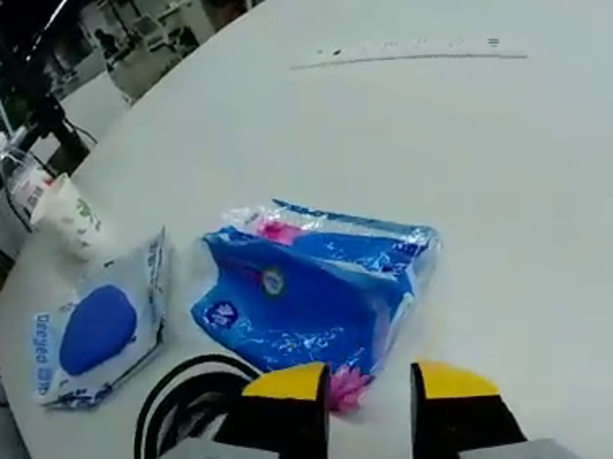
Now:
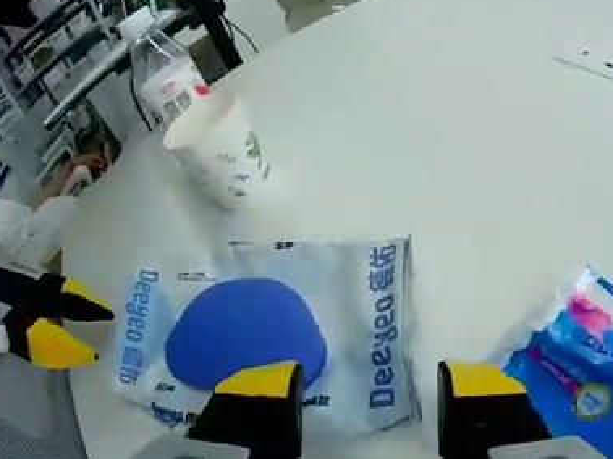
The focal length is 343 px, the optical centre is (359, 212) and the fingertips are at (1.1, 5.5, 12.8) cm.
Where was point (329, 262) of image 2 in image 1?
[130, 262]
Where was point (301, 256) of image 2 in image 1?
[117, 265]
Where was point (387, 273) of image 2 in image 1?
[156, 253]
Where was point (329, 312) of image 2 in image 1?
[133, 290]
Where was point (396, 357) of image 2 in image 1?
[160, 297]
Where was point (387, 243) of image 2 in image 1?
[156, 236]
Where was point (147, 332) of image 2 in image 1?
[50, 354]
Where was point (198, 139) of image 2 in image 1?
[46, 211]
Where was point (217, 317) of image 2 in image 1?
[83, 323]
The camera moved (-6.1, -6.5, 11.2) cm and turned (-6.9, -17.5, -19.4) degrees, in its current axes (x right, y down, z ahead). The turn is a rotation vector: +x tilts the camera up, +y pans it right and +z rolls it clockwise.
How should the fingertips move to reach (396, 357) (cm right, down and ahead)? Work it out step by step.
Match in image 1: (160, 297)
Lens distortion: large, but it mostly cancels out here
Corrected for the turn = (160, 297) rotated by (6.9, 17.5, 19.4) degrees = (274, 202)
Shift in y = 202 - 357 = -155 px
Pixels from centre = 202 - 212 = -10 px
Depth = (focal length * move down - pixels from centre * move ahead) / shift = (343 * (-6.5) - (-10) * 11.2) / (-155) = (-2229.5 - (-112)) / (-155) = -2117.5 / (-155) = 13.7 cm
Right of the camera ≈ 1.6 cm
Down from the camera ≈ 6.2 cm
Offset = (right, down, depth) - fingertips = (1.6, 6.2, 13.7) - (1.1, 5.5, 12.8) = (0.5, 0.7, 0.9) cm
Between the fingers? maybe
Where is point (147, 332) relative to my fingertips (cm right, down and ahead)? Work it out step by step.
Match in image 1: (50, 354)
Lens distortion: too large to triangulate
Depth ≈ 19.4 cm
Right of the camera ≈ -14.7 cm
Down from the camera ≈ 8.3 cm
Offset = (right, down, depth) - fingertips = (-14.7, 8.3, 19.4) - (1.1, 5.5, 12.8) = (-15.8, 2.8, 6.6) cm
Between the fingers? no
